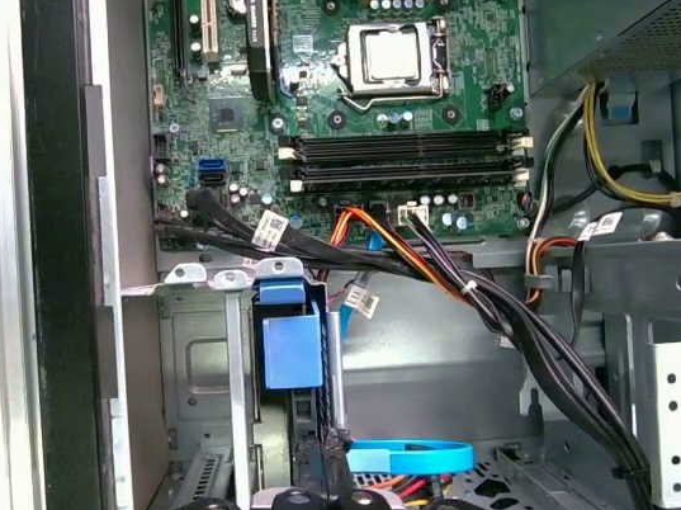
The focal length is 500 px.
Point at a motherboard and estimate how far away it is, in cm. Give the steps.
Location: (325, 84)
Edge pixels: (152, 97), (524, 97)
Apparent size = 524 - 152 = 372 px
Physical size ≈ 24.5 cm
Distance = focal length * physical size / apparent size = 500 * 24.5 / 372 = 32.9 cm
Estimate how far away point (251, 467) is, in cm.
19.0
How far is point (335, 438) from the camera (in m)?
0.190
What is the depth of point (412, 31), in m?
0.326
